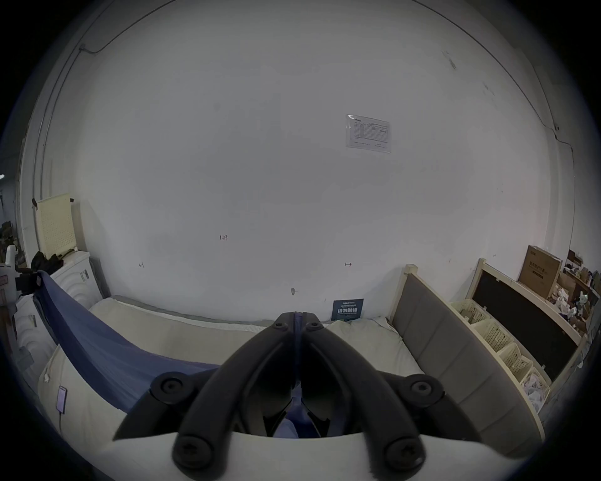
[request] Which sits closer to the camera, the surface at 186,263 or the surface at 170,190, in this frame? Format: JSON
[reply] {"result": "surface at 170,190"}
[request] I want to know how far the surface at 298,207 is from the camera. (Unit: cm) Format: JSON
[reply] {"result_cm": 76.8}
[request] What's the z-distance of the surface at 199,192 from the camera (cm)? Format: JSON
[reply] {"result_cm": 72.2}
[request] From where this photo was taken, how far away is the surface at 377,327 (cm)? Format: JSON
[reply] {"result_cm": 82.1}
